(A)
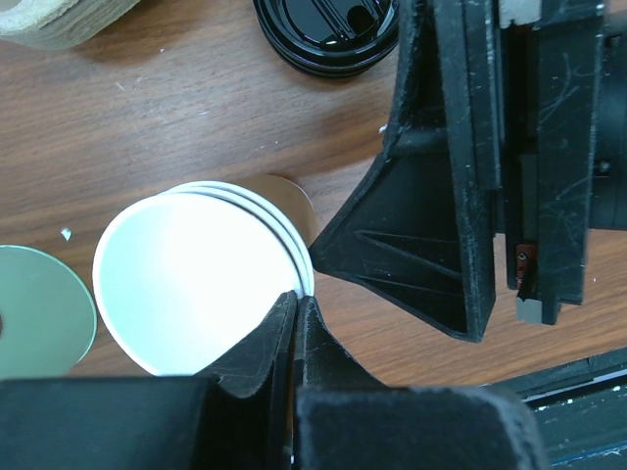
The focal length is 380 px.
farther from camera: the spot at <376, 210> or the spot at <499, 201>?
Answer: spot at <376, 210>
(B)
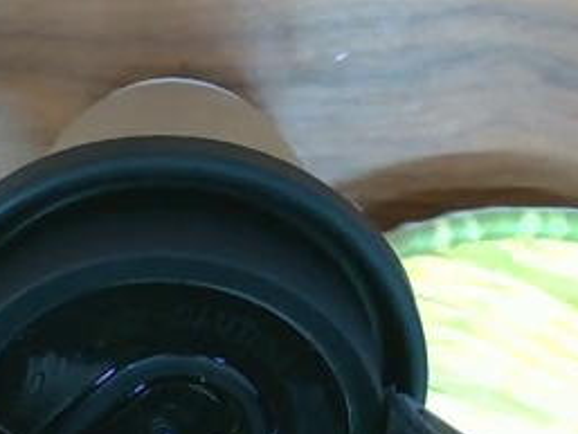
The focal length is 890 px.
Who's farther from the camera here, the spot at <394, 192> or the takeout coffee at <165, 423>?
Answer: spot at <394, 192>
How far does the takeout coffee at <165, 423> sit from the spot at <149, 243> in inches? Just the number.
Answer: 1.2
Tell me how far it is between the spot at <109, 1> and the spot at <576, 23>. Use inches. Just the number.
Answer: 4.7
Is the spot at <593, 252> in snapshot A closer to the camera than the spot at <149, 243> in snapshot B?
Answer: No.
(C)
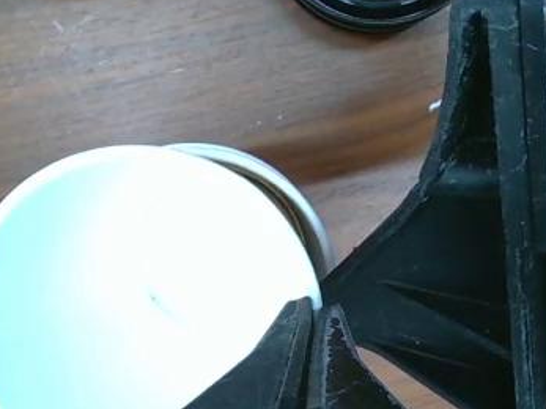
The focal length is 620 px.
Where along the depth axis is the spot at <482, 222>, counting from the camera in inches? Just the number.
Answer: 5.2
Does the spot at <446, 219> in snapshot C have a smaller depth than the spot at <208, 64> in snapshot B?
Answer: Yes.
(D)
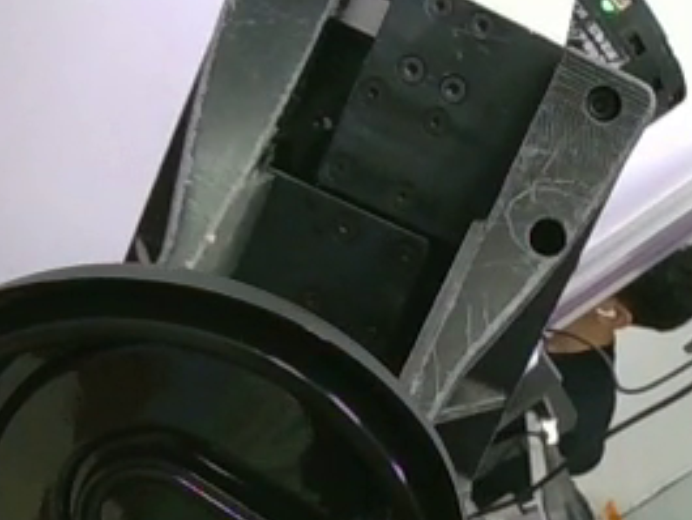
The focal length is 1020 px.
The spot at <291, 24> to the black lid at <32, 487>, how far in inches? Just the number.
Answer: 4.2
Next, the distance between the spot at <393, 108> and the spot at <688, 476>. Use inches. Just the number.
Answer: 94.3
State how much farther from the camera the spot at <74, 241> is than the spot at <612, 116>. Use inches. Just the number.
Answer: 21.4
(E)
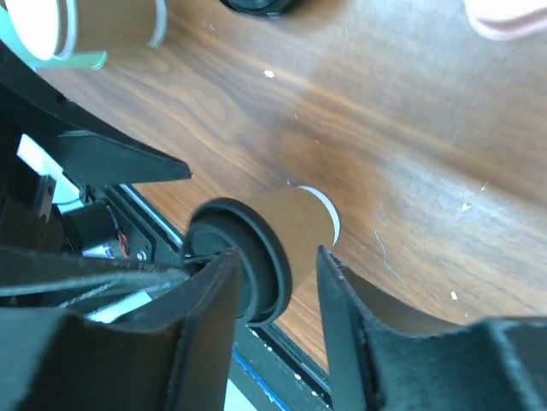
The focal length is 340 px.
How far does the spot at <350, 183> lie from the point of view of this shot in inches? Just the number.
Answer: 9.9
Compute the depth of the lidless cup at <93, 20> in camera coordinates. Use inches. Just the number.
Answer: 10.4
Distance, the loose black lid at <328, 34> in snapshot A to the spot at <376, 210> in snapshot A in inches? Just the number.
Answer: 5.2
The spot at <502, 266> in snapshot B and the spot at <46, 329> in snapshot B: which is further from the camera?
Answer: spot at <502, 266> in snapshot B
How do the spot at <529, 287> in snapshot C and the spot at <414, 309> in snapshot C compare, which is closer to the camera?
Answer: spot at <529, 287> in snapshot C
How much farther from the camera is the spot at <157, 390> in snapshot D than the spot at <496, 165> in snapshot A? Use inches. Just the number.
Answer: 2.4
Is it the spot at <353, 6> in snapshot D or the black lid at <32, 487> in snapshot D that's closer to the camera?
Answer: black lid at <32, 487> in snapshot D
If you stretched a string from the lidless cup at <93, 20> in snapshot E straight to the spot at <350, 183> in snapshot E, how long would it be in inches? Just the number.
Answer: 9.4
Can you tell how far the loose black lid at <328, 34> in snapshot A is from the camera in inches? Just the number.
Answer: 8.4
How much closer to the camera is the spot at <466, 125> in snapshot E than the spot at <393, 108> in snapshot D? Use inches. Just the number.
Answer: 1.5
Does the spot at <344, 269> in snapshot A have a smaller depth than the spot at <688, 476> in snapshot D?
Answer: Yes.
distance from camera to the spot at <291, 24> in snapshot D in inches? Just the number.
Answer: 8.5
